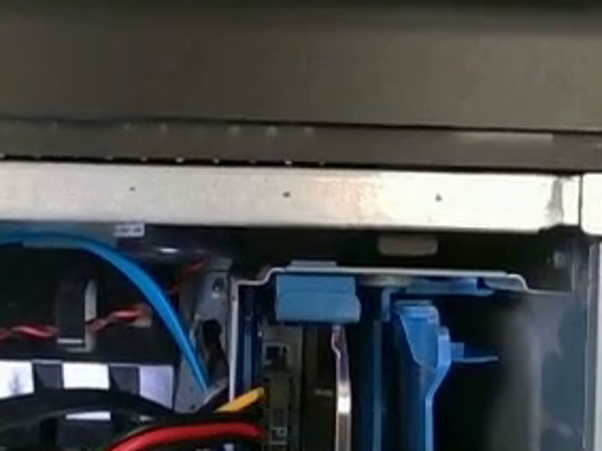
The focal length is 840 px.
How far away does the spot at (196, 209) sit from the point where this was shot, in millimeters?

153 millimetres

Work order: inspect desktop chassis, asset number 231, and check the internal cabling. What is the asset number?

Asset number 231.

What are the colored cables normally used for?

They are normally used to carry power or signals between parts.

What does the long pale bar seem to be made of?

It seems to be made of metal.

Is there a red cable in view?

Yes, there is.

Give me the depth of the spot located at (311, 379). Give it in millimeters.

173 millimetres

